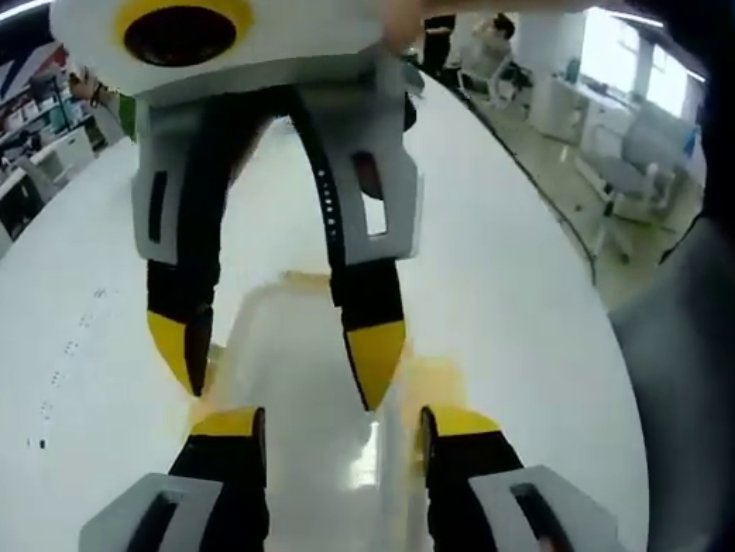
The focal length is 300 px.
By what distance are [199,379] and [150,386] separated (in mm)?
141

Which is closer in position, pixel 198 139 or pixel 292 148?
pixel 198 139

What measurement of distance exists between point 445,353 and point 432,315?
0.129ft

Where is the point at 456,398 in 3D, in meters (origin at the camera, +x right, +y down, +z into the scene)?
(0.069, 0.093, 0.207)

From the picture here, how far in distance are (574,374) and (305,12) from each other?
30.0cm

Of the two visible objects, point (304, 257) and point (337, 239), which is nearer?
point (337, 239)

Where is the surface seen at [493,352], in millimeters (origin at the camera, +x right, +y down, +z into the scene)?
(108, 65, 233)

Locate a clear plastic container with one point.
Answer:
(306,480)

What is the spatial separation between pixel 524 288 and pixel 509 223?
0.111m

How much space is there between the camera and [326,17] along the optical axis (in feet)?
0.141

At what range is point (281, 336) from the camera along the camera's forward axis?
24.2cm

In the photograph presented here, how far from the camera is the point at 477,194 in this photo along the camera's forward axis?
0.399 metres

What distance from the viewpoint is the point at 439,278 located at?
290mm

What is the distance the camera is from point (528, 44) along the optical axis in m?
2.319

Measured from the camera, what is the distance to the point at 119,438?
15.7 centimetres

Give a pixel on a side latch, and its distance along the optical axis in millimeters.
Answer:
(445,380), 218 millimeters

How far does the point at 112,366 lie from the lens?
0.201m

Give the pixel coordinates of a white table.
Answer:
(52,353)

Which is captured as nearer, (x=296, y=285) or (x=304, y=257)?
(x=296, y=285)

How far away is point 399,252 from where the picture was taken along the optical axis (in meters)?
0.097
